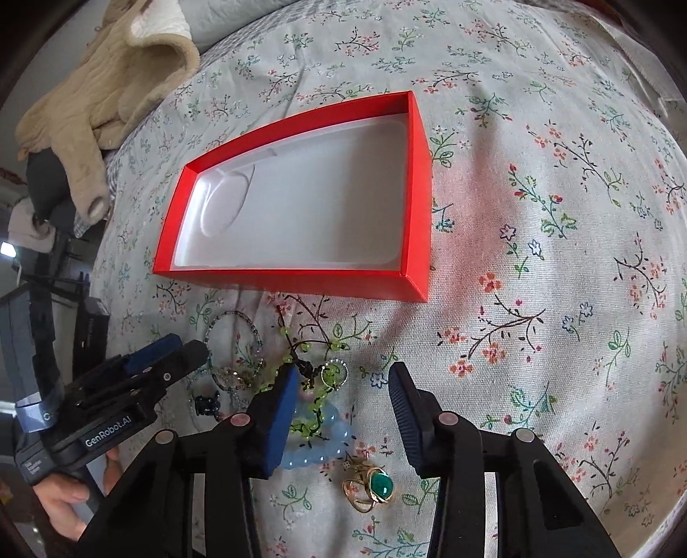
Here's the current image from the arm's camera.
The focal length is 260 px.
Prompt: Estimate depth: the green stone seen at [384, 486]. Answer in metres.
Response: The depth is 0.111 metres.

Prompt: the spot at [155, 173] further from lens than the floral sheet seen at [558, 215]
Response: Yep

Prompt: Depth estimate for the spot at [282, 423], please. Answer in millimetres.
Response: Maybe 84 millimetres.

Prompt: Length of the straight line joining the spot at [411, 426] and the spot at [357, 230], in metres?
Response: Somewhere around 0.082 metres.

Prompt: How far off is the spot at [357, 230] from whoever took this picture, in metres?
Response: About 0.114 metres.

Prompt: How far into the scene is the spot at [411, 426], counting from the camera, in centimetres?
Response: About 7.9 centimetres from the camera.

